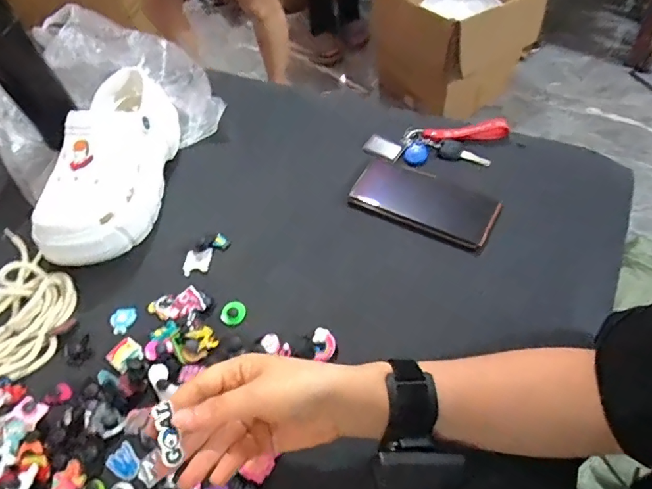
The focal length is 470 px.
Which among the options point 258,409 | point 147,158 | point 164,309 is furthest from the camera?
point 147,158

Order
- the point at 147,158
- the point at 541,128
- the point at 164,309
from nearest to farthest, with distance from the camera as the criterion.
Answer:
1. the point at 164,309
2. the point at 147,158
3. the point at 541,128

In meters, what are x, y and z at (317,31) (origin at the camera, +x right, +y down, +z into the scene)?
(-0.037, -0.956, 2.111)

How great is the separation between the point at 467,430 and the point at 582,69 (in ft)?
6.353

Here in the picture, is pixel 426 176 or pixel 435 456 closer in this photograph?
pixel 435 456

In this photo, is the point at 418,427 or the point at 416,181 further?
the point at 416,181

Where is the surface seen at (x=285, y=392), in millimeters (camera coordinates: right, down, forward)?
(-28, 101, 318)

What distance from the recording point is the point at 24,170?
0.626 metres

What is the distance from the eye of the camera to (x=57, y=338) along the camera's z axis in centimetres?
48.1

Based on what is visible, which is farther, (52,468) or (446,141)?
(446,141)

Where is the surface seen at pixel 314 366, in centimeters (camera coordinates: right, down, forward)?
(-0.8, 8.9, 34.0)

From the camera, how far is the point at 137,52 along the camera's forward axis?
0.670 m

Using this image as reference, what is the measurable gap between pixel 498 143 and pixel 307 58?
1.549 metres

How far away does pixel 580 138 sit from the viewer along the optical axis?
167.0 centimetres

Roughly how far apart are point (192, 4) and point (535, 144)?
90.46 inches

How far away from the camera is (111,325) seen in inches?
19.28

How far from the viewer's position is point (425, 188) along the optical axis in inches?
21.55

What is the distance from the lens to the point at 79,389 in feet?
1.468

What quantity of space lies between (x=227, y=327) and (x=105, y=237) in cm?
16.1

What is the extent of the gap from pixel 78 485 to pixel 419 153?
0.483m

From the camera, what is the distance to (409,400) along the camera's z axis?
0.333 m

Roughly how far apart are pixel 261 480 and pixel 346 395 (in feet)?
0.419

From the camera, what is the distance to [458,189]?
21.25 inches
